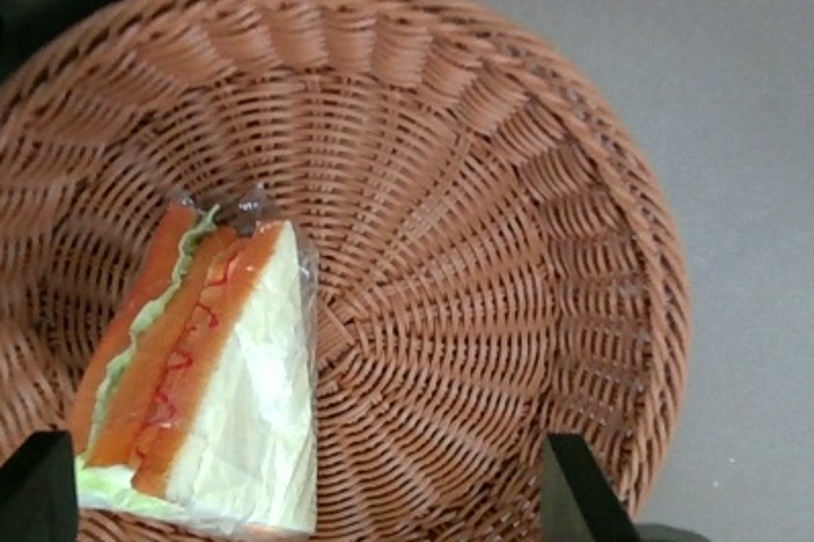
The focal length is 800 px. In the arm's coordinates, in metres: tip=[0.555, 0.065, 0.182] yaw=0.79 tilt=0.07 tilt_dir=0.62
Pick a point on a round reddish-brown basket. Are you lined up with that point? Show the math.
Round reddish-brown basket: at (479, 207)
Spot straight below the gripper: (313, 265)
Gap right in the picture ≈ 0.068 m
Gap up in the picture ≈ 0.017 m
Picture right, in the arm's axes = (cos(yaw), sin(yaw)) = (cos(0.79), sin(0.79)) = (0.704, 0.710)
Picture up, in the arm's axes = (-sin(yaw), cos(yaw)) = (-0.710, 0.704)
Move = gap right * picture right + gap up * picture up = 0.068 * (0.704, 0.710) + 0.017 * (-0.710, 0.704) = (0.036, 0.060) m
New position = tip + move = (0.555, 0.065) + (0.036, 0.060) = (0.591, 0.125) m
Distance to move = sqrt(0.036^2 + 0.060^2) = 0.070 m
Lined up (within 0.02 m)? 0.070 >= 0.02, so no
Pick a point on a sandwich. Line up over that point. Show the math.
Sandwich: at (193, 405)
Spot straight below the gripper: (313, 265)
Gap right in the picture ≈ -0.035 m
Gap up in the picture ≈ -0.021 m
Picture right, in the arm's axes = (cos(yaw), sin(yaw)) = (cos(0.79), sin(0.79)) = (0.704, 0.710)
Picture up, in the arm's axes = (-sin(yaw), cos(yaw)) = (-0.710, 0.704)
Move = gap right * picture right + gap up * picture up = -0.035 * (0.704, 0.710) + (-0.021) * (-0.710, 0.704) = (-0.010, -0.040) m
New position = tip + move = (0.555, 0.065) + (-0.010, -0.040) = (0.545, 0.025) m
Distance to move = sqrt((-0.010)^2 + (-0.040)^2) = 0.041 m
Lined up already (within 0.02 m)? 0.041 >= 0.02, so no
